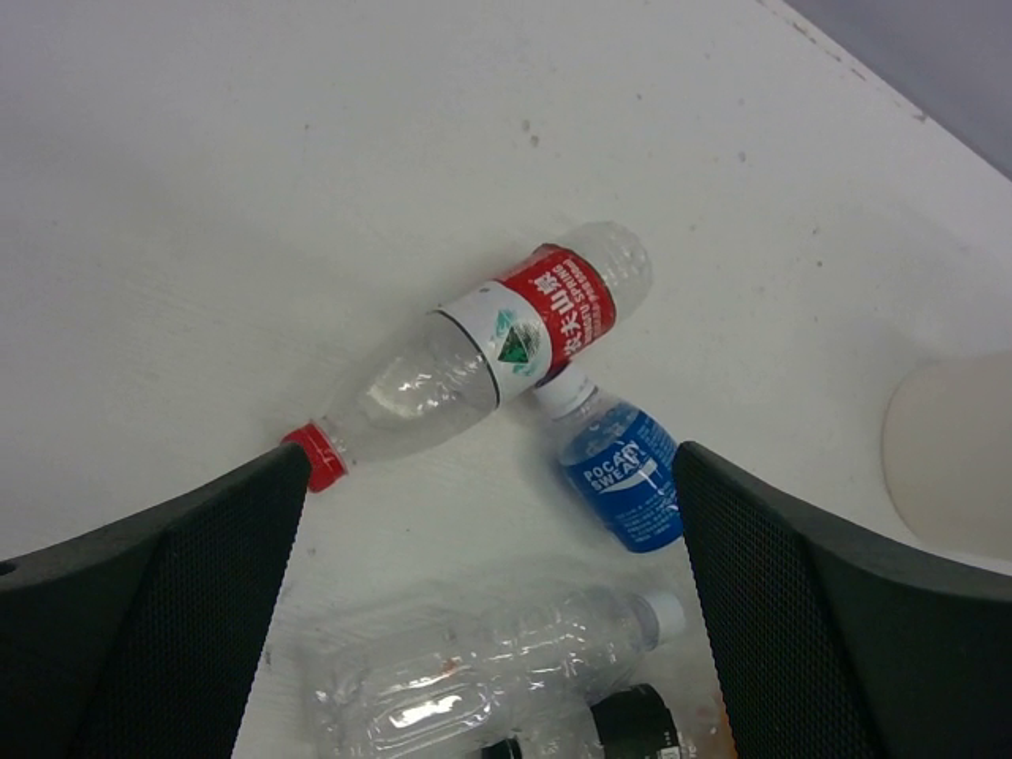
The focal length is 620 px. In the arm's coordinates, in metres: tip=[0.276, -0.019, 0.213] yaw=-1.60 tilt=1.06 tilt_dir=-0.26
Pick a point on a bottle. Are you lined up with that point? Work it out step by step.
Bottle: at (479, 348)
Where the gripper would land if lowered vertically: (349, 489)
Error right in the picture ≈ 0.050 m
Error up in the picture ≈ 0.069 m
Picture right, in the arm's axes = (cos(yaw), sin(yaw)) = (cos(-1.60), sin(-1.60)) = (-0.029, -1.000)
Picture up, in the arm's axes = (-sin(yaw), cos(yaw)) = (1.000, -0.029)
Move = error right × picture right + error up × picture up = 0.050 × (-0.029, -1.000) + 0.069 × (1.000, -0.029) = (0.068, -0.052) m
Target = tip + move = (0.276, -0.019) + (0.068, -0.052) = (0.344, -0.071) m
Distance to move = √(0.068² + (-0.052)²) = 0.086 m
Lined up (within 0.02 m)? 0.086 ≥ 0.02, so no
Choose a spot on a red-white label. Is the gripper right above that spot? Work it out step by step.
Red-white label: at (563, 288)
Where the gripper would land if lowered vertically: (349, 489)
Error right in the picture ≈ 0.097 m
Error up in the picture ≈ 0.106 m
Picture right, in the arm's axes = (cos(yaw), sin(yaw)) = (cos(-1.60), sin(-1.60)) = (-0.029, -1.000)
Picture up, in the arm's axes = (-sin(yaw), cos(yaw)) = (1.000, -0.029)
Move = error right × picture right + error up × picture up = 0.097 × (-0.029, -1.000) + 0.106 × (1.000, -0.029) = (0.103, -0.100) m
Target = tip + move = (0.276, -0.019) + (0.103, -0.100) = (0.379, -0.119) m
Distance to move = √(0.103² + (-0.100)²) = 0.144 m
Lined up (within 0.02 m)? 0.144 ≥ 0.02, so no
